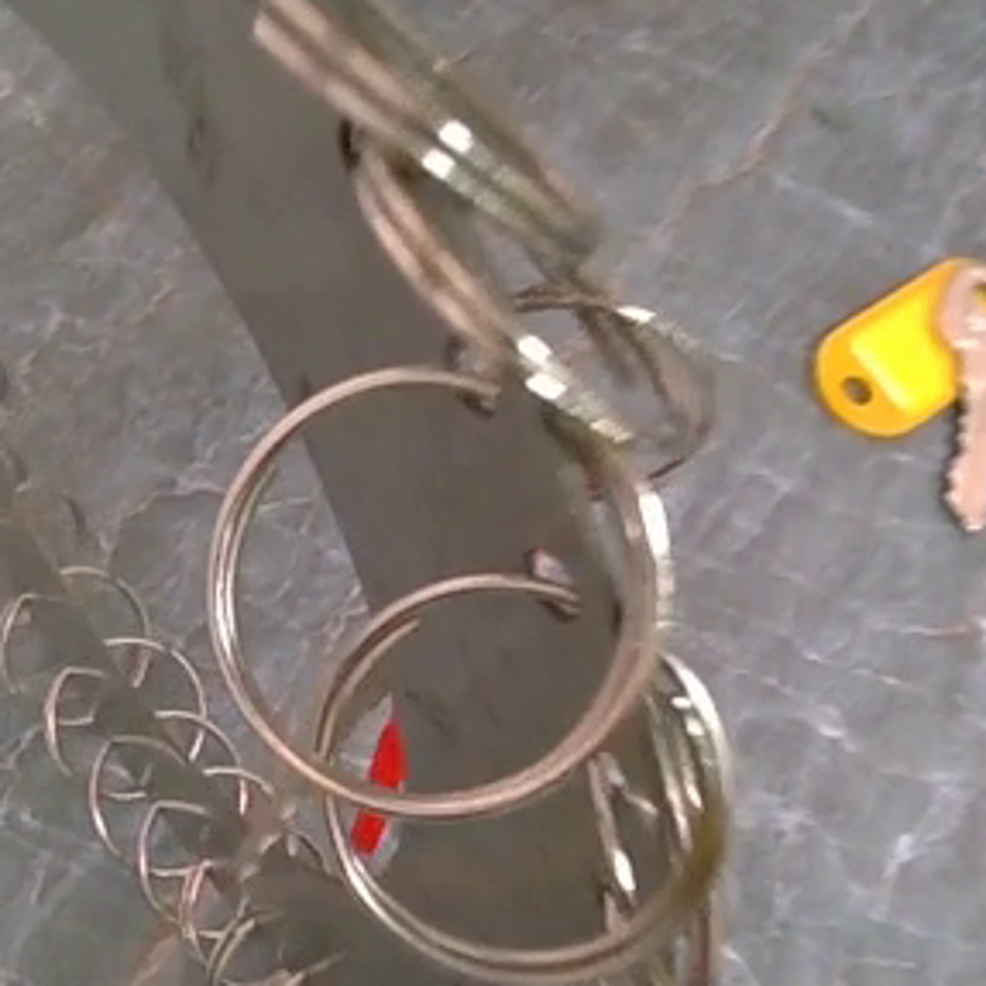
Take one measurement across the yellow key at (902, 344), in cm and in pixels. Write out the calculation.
Actual size ≈ 2.2 cm
Edge pixels: (878, 304), (943, 410)
Size in pixels = √((943 − 878)² + (410 − 304)²) = 124 px
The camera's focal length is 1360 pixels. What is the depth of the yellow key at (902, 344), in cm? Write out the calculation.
Distance from the camera = focal length × actual size ÷ size in pixels = 1360 × 2.2 ÷ 124 = 24.1 cm
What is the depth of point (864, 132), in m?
0.26
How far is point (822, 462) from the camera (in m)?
0.23
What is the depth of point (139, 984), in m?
0.18
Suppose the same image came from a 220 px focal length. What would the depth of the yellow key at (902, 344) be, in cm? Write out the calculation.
Distance from the camera = focal length × actual size ÷ size in pixels = 220 × 2.2 ÷ 124 = 3.9 cm
